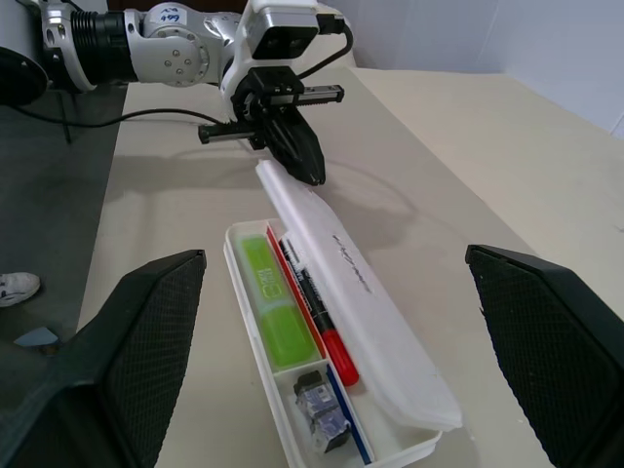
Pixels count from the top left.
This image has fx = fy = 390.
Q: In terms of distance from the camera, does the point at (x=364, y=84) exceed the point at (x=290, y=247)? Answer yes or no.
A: Yes.
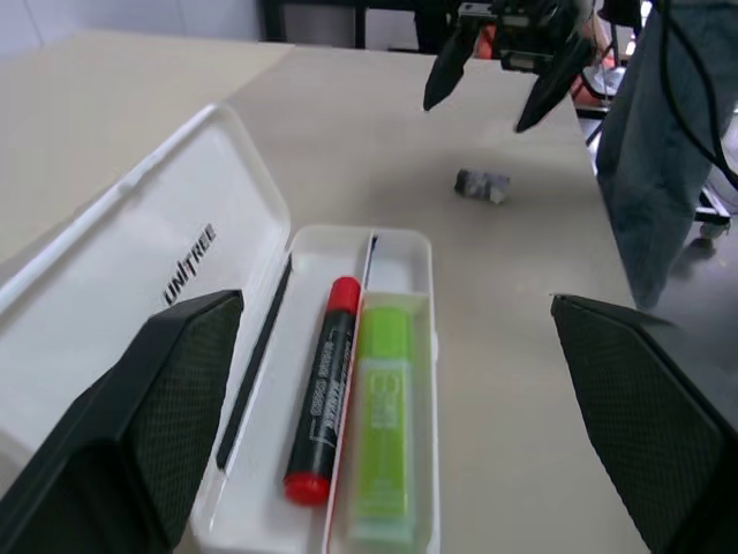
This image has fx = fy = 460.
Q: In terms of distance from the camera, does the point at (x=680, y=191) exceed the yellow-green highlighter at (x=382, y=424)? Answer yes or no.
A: Yes.
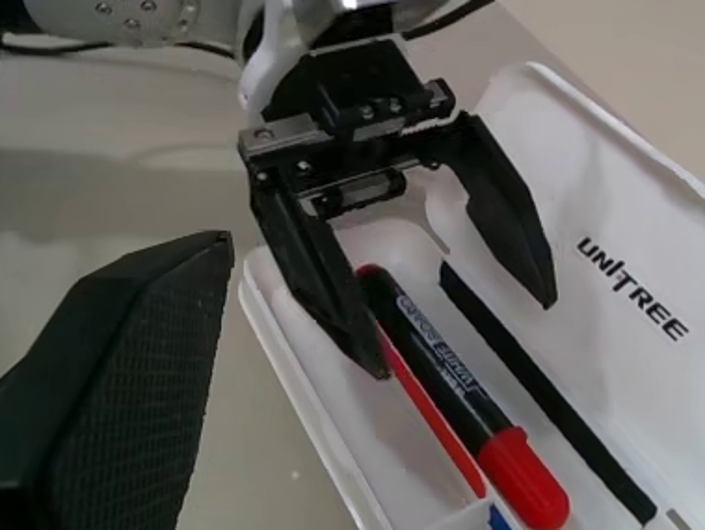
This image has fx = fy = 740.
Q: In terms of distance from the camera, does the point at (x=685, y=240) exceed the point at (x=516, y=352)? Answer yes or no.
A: No.
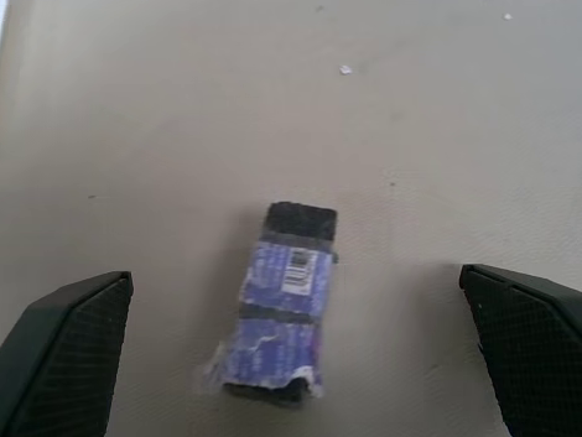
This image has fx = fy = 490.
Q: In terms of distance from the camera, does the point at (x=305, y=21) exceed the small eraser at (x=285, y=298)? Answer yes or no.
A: Yes.
